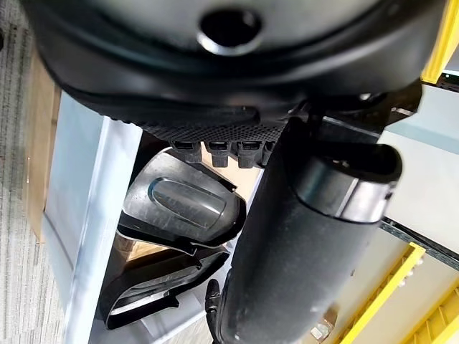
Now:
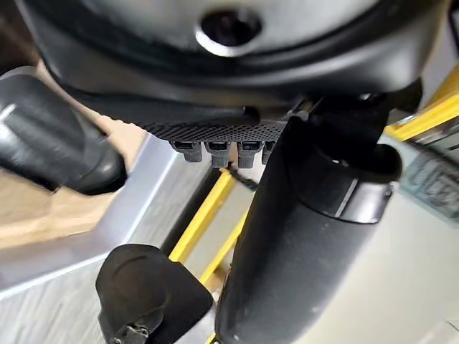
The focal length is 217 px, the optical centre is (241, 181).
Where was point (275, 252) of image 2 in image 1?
on the gripper
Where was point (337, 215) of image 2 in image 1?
on the gripper
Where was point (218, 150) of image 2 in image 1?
on the gripper
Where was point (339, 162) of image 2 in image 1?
on the gripper
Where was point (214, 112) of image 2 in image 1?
on the gripper
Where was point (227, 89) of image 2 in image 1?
on the gripper
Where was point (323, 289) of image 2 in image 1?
on the gripper
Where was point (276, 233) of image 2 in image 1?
on the gripper
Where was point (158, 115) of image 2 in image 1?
on the gripper
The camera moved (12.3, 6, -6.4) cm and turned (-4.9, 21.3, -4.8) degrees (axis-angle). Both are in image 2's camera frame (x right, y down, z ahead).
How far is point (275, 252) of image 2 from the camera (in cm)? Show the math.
Match in image 1: it moves with the camera, so can't triangulate
Estimated depth ≈ 7.0 cm
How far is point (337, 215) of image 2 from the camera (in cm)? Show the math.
Match in image 1: it moves with the camera, so can't triangulate
Estimated depth ≈ 5.9 cm
